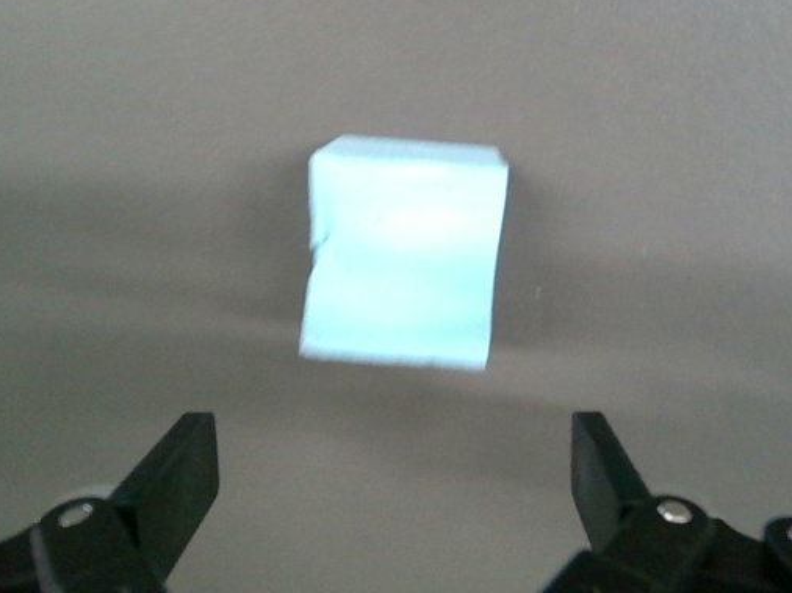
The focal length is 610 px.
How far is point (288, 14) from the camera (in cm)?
21.2
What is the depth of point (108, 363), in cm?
23.9
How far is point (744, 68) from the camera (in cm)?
21.8
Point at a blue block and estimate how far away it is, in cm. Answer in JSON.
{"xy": [406, 213], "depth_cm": 18.4}
